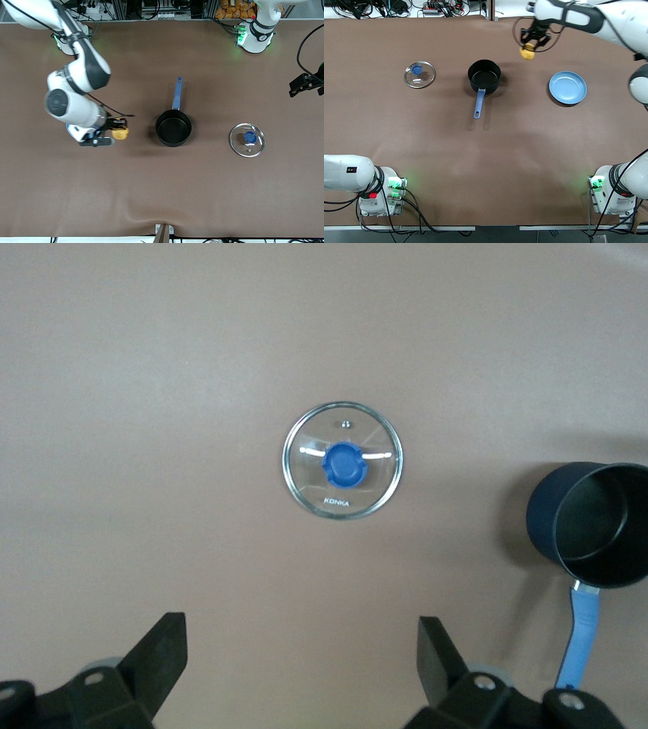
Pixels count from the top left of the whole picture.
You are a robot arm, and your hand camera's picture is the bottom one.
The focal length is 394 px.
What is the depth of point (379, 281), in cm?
53.8
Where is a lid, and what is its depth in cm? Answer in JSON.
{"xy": [342, 460], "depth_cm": 51.6}
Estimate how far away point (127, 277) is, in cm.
53.2
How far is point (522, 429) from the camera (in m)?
0.572
